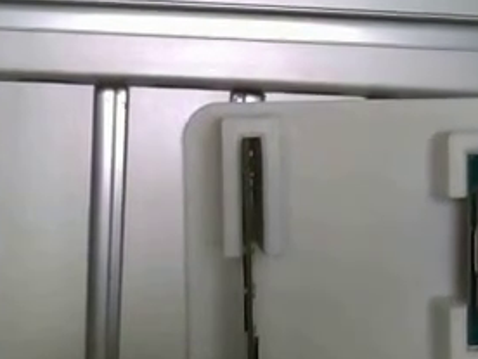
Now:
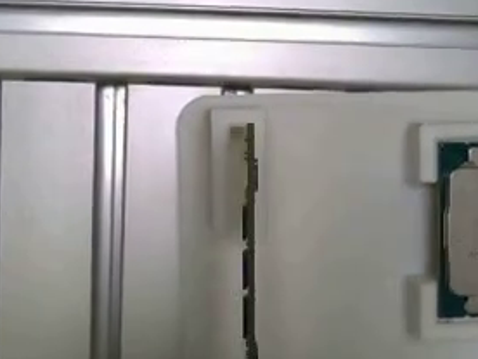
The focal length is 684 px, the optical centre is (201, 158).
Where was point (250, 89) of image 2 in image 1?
[261, 94]
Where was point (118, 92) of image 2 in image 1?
[119, 95]
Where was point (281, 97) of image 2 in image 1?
[296, 105]
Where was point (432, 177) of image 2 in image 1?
[461, 192]
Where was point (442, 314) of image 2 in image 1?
[473, 341]
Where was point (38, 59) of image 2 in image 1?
[34, 59]
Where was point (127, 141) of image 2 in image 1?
[129, 148]
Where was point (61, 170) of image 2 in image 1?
[57, 179]
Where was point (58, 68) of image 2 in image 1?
[55, 68]
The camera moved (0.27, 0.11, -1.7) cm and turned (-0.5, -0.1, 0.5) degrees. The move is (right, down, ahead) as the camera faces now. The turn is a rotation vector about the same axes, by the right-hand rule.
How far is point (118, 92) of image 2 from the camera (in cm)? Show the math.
In image 1: (119, 95)
Lens distortion: small
With the camera's turn undone = (119, 95) rotated by (0.5, 0.1, -0.5) degrees = (120, 90)
Parallax in x = 120 - 118 = 2 px, too small to triangulate
Depth ≈ 21.7 cm
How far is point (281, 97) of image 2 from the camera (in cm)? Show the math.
In image 1: (296, 105)
Lens distortion: small
With the camera's turn undone = (296, 105) rotated by (0.5, 0.1, -0.5) degrees = (297, 98)
Parallax in x = 297 - 281 = 16 px
Pixels from centre = 297 - 201 = 96 px
Depth = (focal length · move right - pixels from centre · move ahead) / parallax = (684 · 0.27 - 96 · (-1.7)) / 16 = (184.68 - (-163.2)) / 16 = 347.88 / 16 = 21.7 cm
